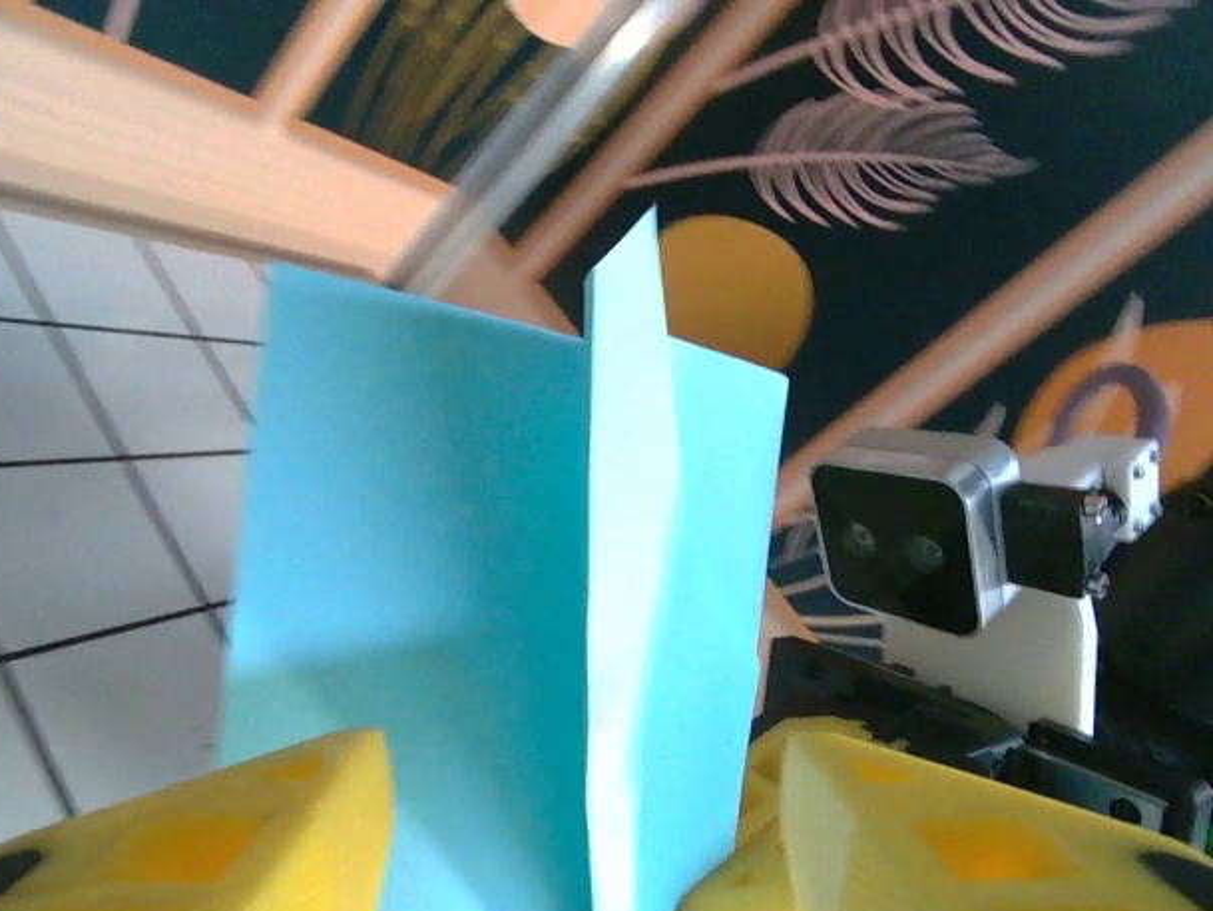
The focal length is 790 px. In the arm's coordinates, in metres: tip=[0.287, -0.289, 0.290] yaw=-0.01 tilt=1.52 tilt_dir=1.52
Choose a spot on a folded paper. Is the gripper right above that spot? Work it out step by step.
Folded paper: pixel (516, 599)
Spot straight below the gripper: below the picture
Error right in the picture ≈ -0.006 m
Error up in the picture ≈ 0.035 m
Picture right, in the arm's axes = (cos(yaw), sin(yaw)) = (cos(-0.01), sin(-0.01)) = (1.000, -0.010)
Picture up, in the arm's axes = (-sin(yaw), cos(yaw)) = (0.010, 1.000)
Move = error right * picture right + error up * picture up = -0.006 * (1.000, -0.010) + 0.035 * (0.010, 1.000) = (-0.006, 0.035) m
Target = tip + move = (0.287, -0.289) + (-0.006, 0.035) = (0.281, -0.254) m
Distance to move = sqrt((-0.006)^2 + 0.035^2) = 0.036 m
Lined up (within 0.02 m)? 0.036 >= 0.02, so no
